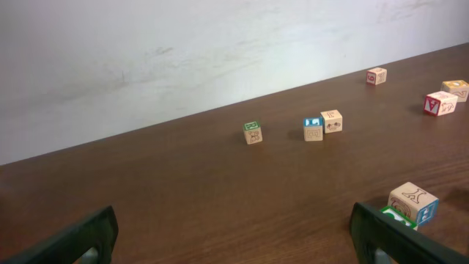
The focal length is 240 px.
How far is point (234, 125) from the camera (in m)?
0.534
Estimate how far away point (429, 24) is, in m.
0.634
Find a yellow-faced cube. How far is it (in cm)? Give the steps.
Location: (331, 116)
Edge pixels: (331, 111), (334, 131)
Apparent size = sqrt((334 - 331)**2 + (131 - 111)**2) = 20 px
Actual size ~ 3.7 cm
Depth = focal length * actual size / apparent size = 240 * 3.7 / 20 = 44.4 cm
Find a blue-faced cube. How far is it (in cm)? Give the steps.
Location: (411, 200)
Edge pixels: (404, 216), (422, 189)
Apparent size = sqrt((422 - 404)**2 + (216 - 189)**2) = 32 px
Actual size ~ 3.4 cm
Depth = focal length * actual size / apparent size = 240 * 3.4 / 32 = 25.5 cm
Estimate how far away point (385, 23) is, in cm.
60.9
